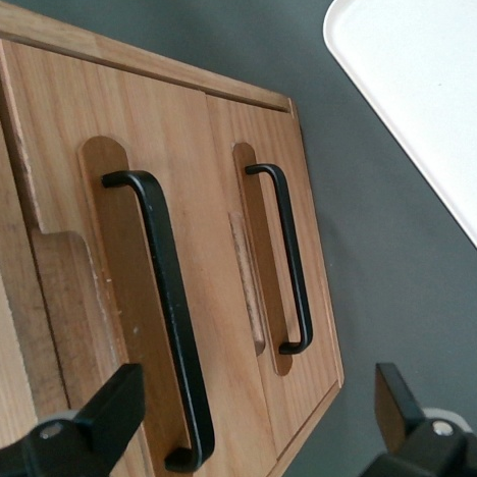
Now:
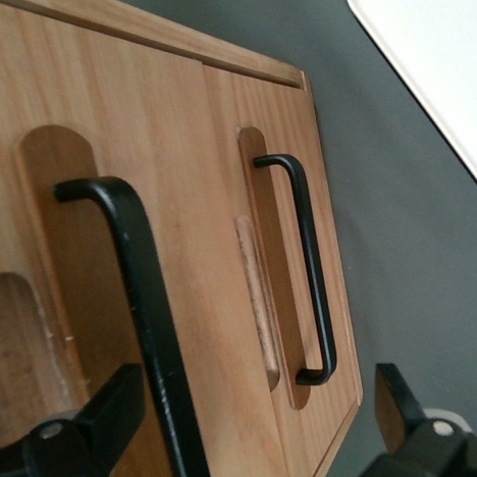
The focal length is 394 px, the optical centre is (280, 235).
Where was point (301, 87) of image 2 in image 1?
[288, 111]
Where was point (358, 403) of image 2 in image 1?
[339, 385]
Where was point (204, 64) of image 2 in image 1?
[206, 94]
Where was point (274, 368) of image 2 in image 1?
[261, 339]
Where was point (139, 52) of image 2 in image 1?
[158, 86]
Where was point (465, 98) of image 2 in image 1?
[421, 120]
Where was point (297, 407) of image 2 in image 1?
[280, 373]
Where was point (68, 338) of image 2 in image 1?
[108, 280]
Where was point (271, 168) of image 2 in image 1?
[260, 175]
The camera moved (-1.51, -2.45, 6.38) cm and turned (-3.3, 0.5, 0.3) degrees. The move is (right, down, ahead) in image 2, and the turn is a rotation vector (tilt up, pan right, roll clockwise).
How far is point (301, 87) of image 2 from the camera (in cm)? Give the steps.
Same point in image 1: (288, 111)
Lens distortion: small
With the camera's turn undone = (288, 111) rotated by (3.3, -0.5, -0.3) degrees = (284, 86)
Parallax in x = 284 − 301 = -17 px
Pixels from centre = 284 − 280 = 4 px
Depth = (focal length × move right − pixels from centre × move ahead) ÷ parallax = (394 × (-1.51) − 4 × 6.38) ÷ (-17) = (-594.94 − 25.52) ÷ (-17) = -620.46 ÷ (-17) = 36.5 cm
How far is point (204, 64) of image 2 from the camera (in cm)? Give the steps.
Same point in image 1: (206, 94)
Lens distortion: small
With the camera's turn undone = (206, 94) rotated by (3.3, -0.5, -0.3) degrees = (200, 68)
Parallax in x = 200 − 204 = -4 px, too small to triangulate
Depth ≈ 24.6 cm
